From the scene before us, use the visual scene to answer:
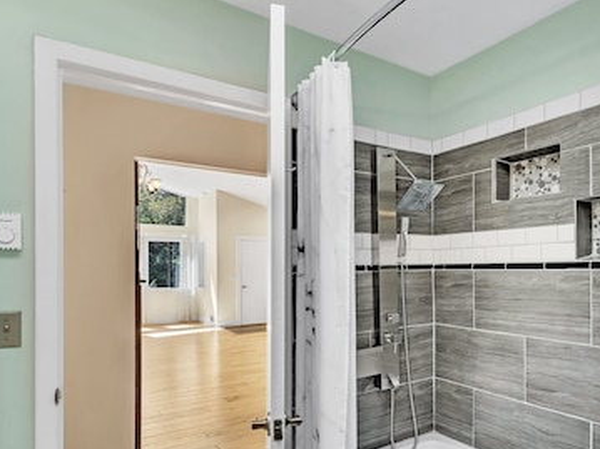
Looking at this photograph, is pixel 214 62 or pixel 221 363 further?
pixel 221 363

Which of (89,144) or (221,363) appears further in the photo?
(221,363)

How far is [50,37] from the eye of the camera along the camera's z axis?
5.20 ft

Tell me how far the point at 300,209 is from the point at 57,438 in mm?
1111

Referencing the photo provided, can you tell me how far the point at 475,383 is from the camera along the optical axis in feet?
6.36

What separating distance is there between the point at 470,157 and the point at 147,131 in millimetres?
2019

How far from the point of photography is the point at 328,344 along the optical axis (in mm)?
1529

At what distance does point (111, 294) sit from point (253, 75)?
1649 millimetres

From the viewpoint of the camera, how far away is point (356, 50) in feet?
7.03

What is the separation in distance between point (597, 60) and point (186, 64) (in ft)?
5.15

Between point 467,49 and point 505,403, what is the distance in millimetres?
1704

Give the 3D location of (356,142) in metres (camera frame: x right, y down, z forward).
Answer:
(0.30, -0.39, 2.09)

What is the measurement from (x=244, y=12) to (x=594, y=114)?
4.78 feet

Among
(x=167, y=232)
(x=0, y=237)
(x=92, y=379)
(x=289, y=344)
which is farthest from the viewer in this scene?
(x=167, y=232)

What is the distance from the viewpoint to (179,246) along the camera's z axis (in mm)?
8966

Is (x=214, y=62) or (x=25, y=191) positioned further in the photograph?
(x=214, y=62)

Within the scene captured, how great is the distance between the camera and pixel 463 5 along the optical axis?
172 centimetres

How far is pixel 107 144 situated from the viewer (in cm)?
284

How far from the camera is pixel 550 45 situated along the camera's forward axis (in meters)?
1.70

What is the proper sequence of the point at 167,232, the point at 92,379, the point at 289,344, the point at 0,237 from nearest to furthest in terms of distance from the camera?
1. the point at 0,237
2. the point at 289,344
3. the point at 92,379
4. the point at 167,232

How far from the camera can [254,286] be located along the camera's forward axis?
27.9ft

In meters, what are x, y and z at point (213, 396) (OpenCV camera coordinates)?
(-0.76, 1.62, 4.09)

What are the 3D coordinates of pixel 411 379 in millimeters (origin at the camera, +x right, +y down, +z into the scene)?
(595, 815, 2114)
